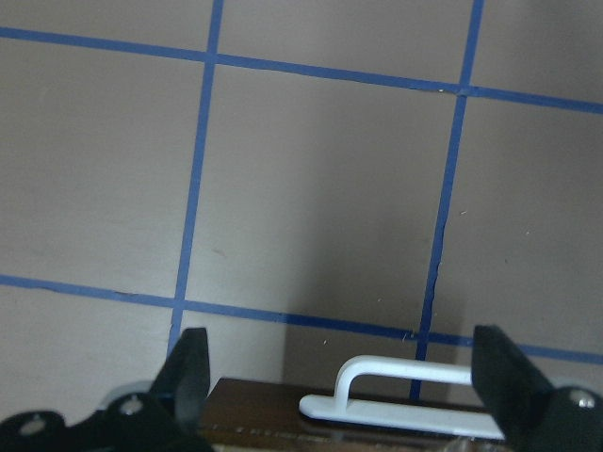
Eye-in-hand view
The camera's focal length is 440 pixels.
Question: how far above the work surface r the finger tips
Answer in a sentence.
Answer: The tool tip's height over the work surface is 26.5 cm.

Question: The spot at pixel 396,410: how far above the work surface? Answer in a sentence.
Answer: Relative to the work surface, the height of the spot at pixel 396,410 is 15.8 cm.

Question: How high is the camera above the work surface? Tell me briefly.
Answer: The lens's height over the work surface is 42.3 cm.

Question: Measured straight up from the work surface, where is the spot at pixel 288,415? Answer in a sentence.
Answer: Measured up from the work surface, the spot at pixel 288,415 is at 16.9 cm.

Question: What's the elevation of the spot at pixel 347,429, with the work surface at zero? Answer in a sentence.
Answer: Relative to the work surface, the height of the spot at pixel 347,429 is 18.0 cm.

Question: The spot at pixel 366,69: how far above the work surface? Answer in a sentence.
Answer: The spot at pixel 366,69 is 0.0 cm above the work surface.

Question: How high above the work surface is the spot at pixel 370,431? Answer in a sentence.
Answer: Relative to the work surface, the height of the spot at pixel 370,431 is 17.9 cm.

